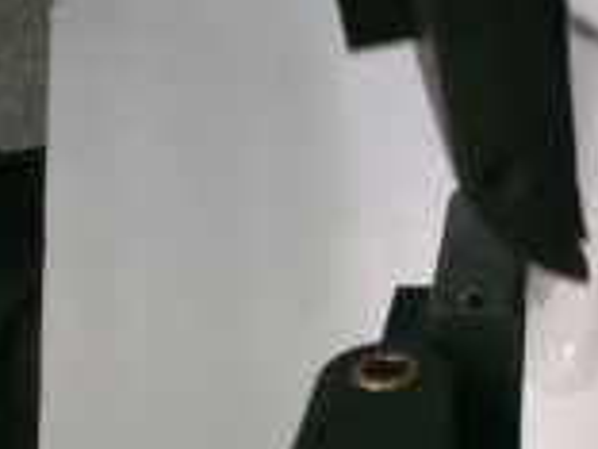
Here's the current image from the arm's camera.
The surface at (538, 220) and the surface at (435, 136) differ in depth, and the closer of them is the surface at (538, 220).
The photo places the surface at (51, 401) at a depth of 0.266 meters.
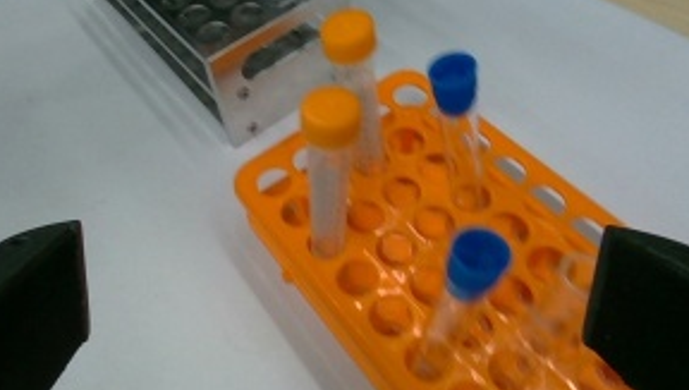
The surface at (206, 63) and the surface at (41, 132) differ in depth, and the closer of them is the surface at (206, 63).
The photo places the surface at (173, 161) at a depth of 0.335 meters.
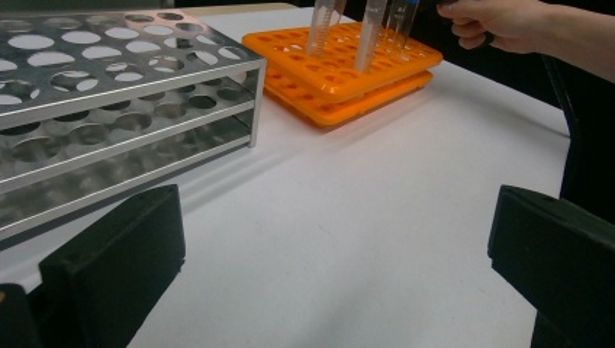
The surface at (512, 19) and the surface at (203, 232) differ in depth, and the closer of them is the surface at (203, 232).
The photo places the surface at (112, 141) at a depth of 0.160 meters.
